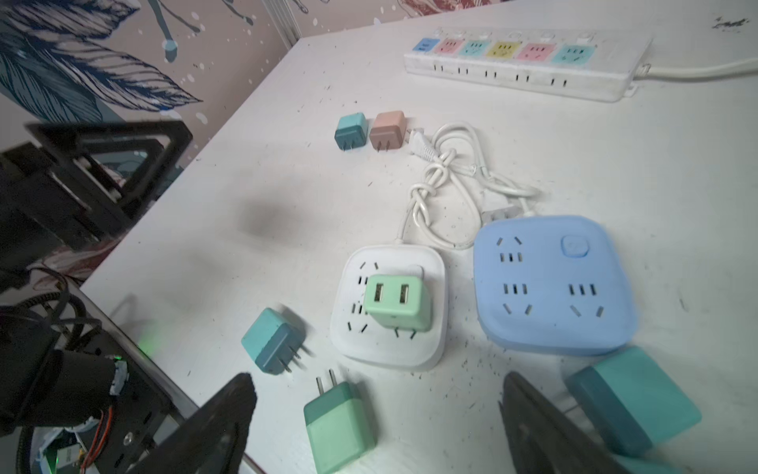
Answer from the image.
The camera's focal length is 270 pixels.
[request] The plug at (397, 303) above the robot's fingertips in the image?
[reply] Yes
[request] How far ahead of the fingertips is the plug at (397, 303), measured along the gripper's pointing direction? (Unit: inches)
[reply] Roughly 2.9 inches
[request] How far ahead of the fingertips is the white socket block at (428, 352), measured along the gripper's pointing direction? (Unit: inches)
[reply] Roughly 3.0 inches
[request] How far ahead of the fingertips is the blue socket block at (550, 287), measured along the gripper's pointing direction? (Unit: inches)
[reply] Roughly 3.6 inches
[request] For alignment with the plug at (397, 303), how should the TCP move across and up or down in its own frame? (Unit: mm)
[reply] 15 millimeters right and 30 millimeters down
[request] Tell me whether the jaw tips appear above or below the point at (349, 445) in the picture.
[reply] Above
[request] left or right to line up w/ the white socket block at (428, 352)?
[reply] Right
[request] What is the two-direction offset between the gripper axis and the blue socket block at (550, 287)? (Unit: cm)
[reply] 12.6 centimeters right and 3.2 centimeters down
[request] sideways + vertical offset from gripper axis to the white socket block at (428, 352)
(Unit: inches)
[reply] 1.6 inches right and 2.9 inches down
